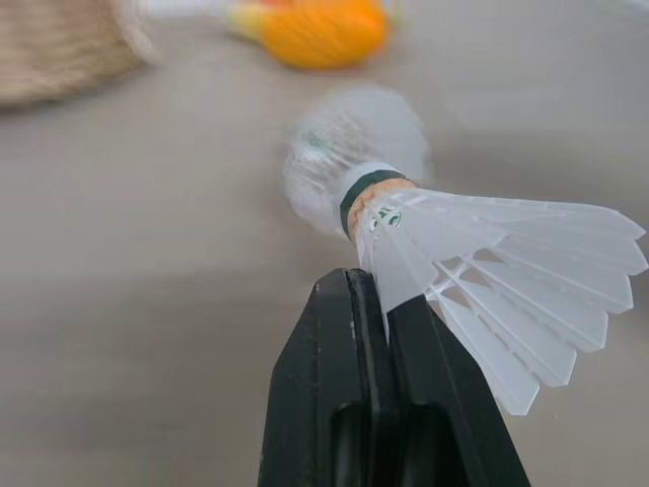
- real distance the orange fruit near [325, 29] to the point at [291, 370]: 0.292 meters
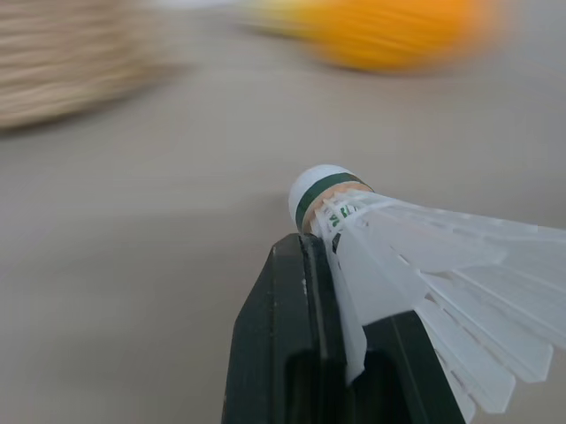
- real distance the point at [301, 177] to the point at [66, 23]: 0.212 meters
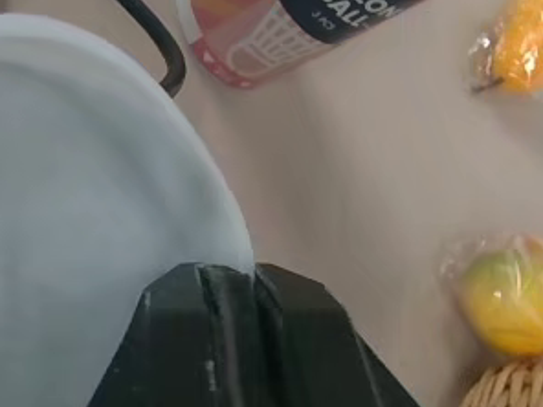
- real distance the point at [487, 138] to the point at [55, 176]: 0.438 meters
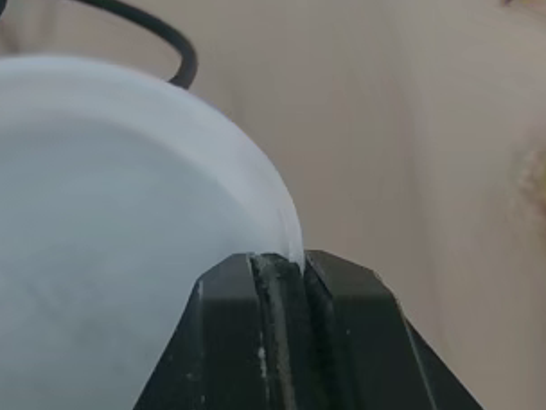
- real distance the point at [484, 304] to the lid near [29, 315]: 0.290 meters
